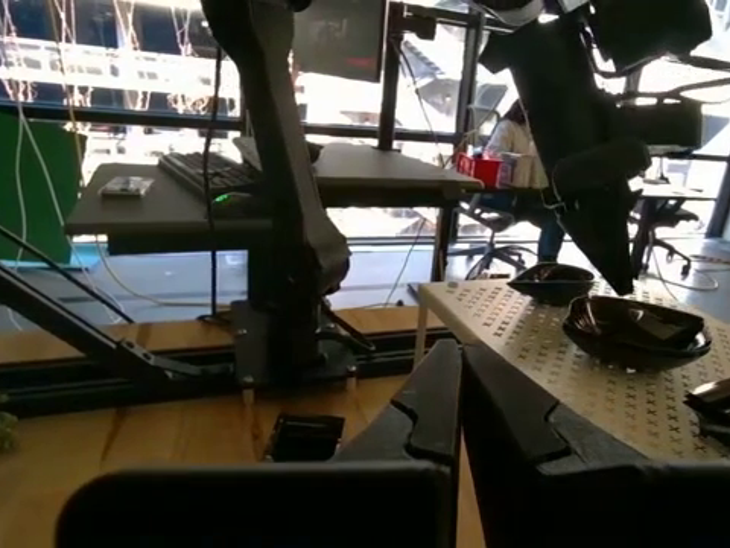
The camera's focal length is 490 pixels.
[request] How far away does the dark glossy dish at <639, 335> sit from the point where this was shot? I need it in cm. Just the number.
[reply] 31.7
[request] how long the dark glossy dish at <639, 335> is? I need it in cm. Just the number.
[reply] 8.9
